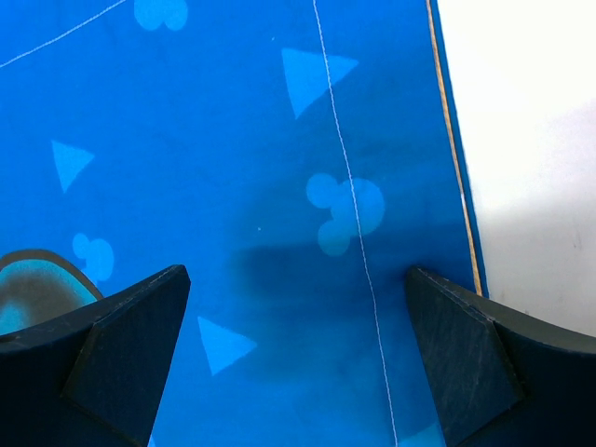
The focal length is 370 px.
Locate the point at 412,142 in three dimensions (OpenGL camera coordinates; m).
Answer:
(0.047, 0.032, -0.145)

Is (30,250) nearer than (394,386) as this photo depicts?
No

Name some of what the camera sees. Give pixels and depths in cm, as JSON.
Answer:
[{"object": "mat", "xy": [233, 140], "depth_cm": 17.6}]

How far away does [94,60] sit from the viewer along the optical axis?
0.677 ft

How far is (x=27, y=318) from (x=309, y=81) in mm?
242

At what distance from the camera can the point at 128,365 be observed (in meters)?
0.099

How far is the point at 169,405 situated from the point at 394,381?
0.127 metres

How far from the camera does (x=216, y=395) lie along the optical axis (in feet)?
0.624

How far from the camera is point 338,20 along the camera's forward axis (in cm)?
15.3

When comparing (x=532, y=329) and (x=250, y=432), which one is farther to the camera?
(x=250, y=432)

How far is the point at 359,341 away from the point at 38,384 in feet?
0.398

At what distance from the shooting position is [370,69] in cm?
14.9

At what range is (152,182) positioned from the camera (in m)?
0.196

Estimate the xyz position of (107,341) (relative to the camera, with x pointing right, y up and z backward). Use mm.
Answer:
(-45, -29, -88)

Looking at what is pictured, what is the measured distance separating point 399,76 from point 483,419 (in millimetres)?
120

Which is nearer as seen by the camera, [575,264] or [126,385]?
[126,385]

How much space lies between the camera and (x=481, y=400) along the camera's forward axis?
0.087 metres

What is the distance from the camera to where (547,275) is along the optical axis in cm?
13.2
